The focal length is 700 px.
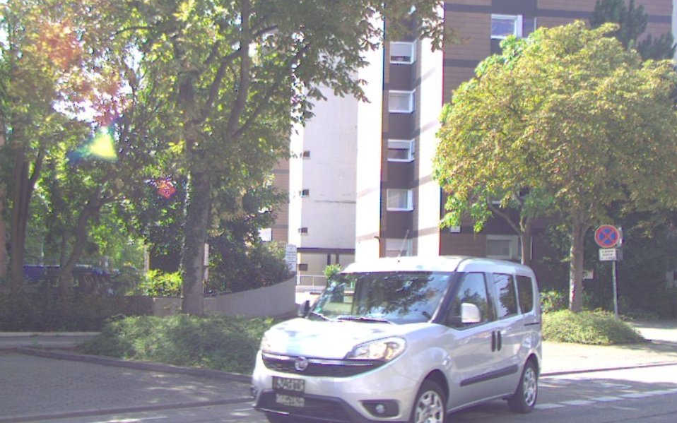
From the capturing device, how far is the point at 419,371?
6294 millimetres

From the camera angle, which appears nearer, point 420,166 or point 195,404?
point 195,404

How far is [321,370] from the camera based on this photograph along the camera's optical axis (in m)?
6.33

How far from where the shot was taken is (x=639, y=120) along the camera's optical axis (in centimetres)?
1924

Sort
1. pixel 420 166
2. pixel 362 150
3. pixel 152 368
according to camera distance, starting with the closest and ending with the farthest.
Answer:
pixel 152 368 → pixel 420 166 → pixel 362 150

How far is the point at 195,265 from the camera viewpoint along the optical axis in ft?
43.0

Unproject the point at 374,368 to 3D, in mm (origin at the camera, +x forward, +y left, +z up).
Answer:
(6197, -315, -1340)

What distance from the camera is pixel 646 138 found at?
1912 cm

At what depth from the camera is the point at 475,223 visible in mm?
32695

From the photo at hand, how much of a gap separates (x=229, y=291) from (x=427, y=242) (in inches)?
546

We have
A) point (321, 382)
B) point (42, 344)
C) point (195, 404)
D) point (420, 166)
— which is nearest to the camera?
point (321, 382)

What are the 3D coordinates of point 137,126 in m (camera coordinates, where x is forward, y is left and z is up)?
(19.04, 5.60, 2.28)

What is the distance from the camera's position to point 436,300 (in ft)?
31.0

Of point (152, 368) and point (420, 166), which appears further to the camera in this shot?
point (420, 166)

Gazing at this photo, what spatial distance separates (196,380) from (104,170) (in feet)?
36.3

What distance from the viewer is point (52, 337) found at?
1355 centimetres

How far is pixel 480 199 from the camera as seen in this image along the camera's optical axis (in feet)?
107

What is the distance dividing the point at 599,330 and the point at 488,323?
43.1 ft

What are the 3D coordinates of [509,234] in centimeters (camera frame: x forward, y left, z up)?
(3806, -876, -120)

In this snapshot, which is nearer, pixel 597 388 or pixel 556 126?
pixel 597 388

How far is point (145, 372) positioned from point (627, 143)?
17206 mm

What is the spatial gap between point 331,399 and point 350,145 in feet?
157

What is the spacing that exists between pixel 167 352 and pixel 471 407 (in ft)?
17.5
